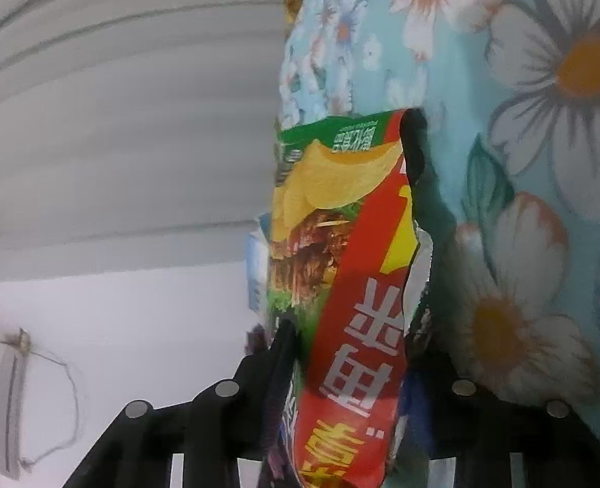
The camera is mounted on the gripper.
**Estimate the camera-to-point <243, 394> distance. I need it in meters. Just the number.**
0.078

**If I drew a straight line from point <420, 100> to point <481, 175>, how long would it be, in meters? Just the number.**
0.037

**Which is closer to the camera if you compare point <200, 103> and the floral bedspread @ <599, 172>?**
floral bedspread @ <599, 172>

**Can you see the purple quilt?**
Nope.

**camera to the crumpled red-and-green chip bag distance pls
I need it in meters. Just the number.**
0.106

